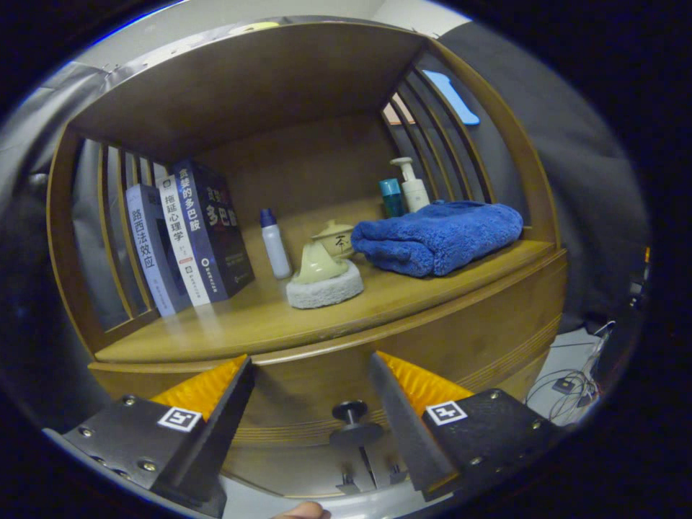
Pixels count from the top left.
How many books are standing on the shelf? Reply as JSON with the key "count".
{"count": 3}
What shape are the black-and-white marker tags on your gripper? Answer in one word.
Square
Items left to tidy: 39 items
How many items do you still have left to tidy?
39 items
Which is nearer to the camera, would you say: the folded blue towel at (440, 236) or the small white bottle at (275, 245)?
The nearer one is the folded blue towel.
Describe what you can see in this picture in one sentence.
My open gripper faces a wooden cabinet whose shelf holds upright books, some bottles, a small lidded pot, a pale object on a fuzzy grey-white base and a folded blue towel.
